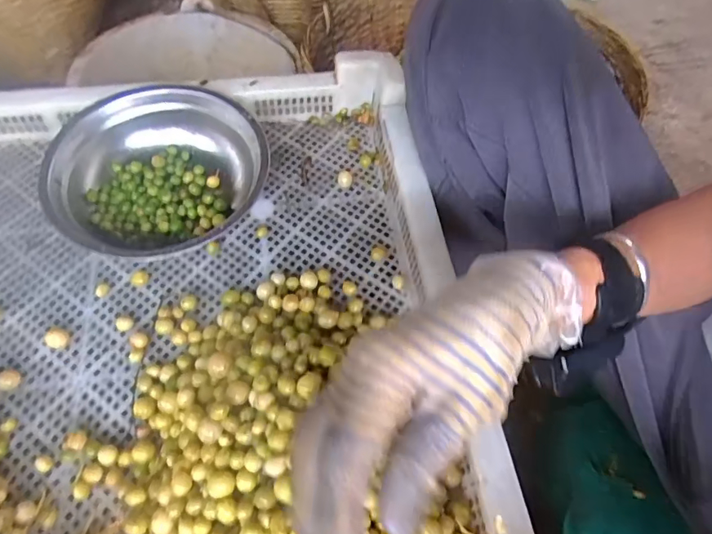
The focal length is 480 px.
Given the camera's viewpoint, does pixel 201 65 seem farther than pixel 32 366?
Yes

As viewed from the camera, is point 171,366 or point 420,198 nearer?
point 171,366

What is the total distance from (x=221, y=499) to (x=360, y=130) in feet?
1.215

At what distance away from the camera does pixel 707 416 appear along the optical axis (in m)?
0.337

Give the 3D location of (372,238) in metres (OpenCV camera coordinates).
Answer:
(0.015, -0.026, 0.439)

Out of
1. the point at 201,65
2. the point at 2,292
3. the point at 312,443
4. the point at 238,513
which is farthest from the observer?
the point at 201,65

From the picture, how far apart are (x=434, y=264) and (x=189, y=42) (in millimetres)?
662

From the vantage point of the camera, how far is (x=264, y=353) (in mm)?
346

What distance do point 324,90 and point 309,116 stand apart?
0.105 feet

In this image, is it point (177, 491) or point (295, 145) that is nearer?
point (177, 491)

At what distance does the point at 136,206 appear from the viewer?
43.7 cm

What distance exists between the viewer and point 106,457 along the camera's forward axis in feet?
1.095

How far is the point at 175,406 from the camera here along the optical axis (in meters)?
0.341

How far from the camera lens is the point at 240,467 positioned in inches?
11.69

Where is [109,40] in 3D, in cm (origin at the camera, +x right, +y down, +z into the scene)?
(-37.3, -34.2, 73.0)

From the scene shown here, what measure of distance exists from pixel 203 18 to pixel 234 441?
0.727m

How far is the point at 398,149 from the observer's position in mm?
445

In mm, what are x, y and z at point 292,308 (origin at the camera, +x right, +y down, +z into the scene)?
(-50, 33, 384)

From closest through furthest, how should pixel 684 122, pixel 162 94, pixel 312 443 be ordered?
1. pixel 312 443
2. pixel 162 94
3. pixel 684 122

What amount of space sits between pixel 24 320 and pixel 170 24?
1.941 feet

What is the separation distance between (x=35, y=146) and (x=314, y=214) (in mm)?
295

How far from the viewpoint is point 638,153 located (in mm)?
374

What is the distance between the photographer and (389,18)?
92.6cm
